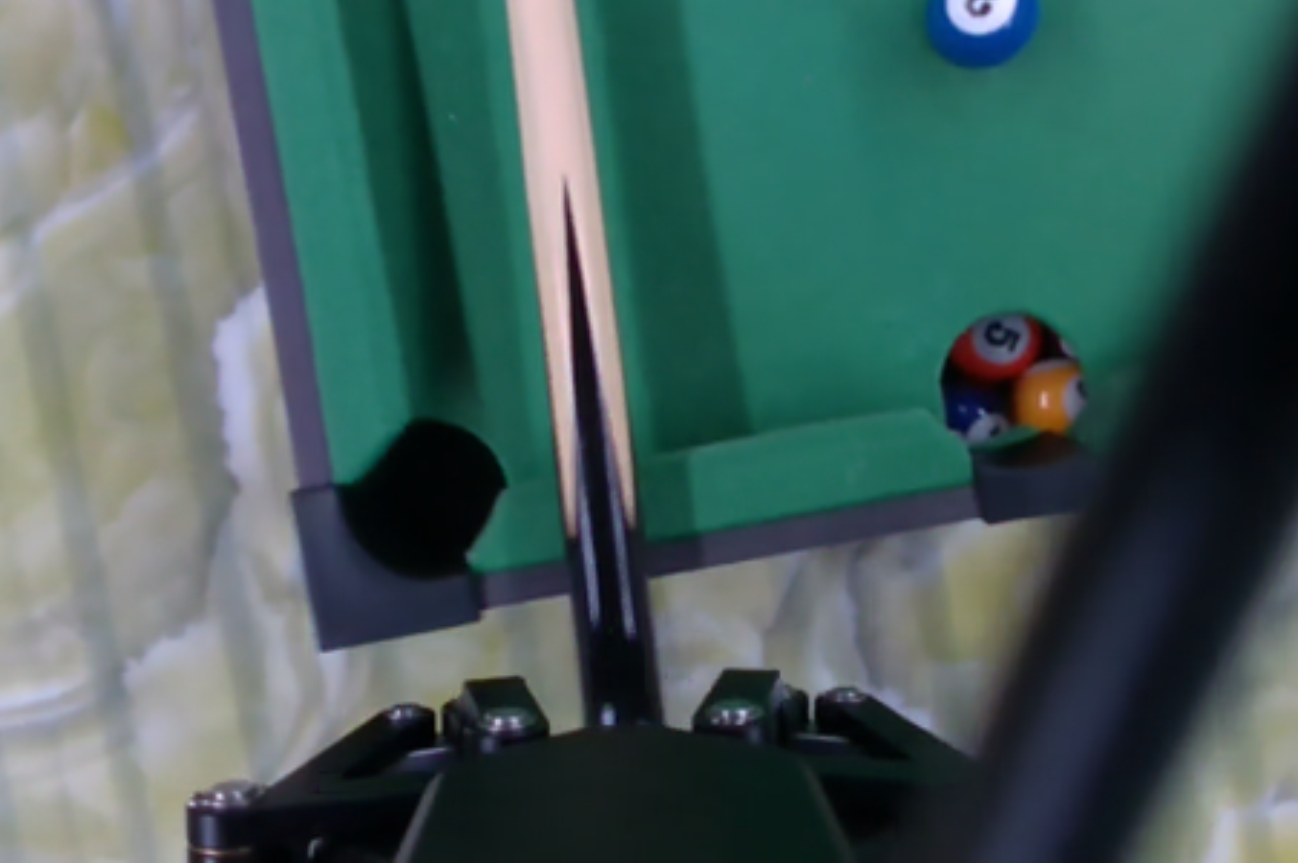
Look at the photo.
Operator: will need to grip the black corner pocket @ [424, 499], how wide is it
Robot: 38 millimeters
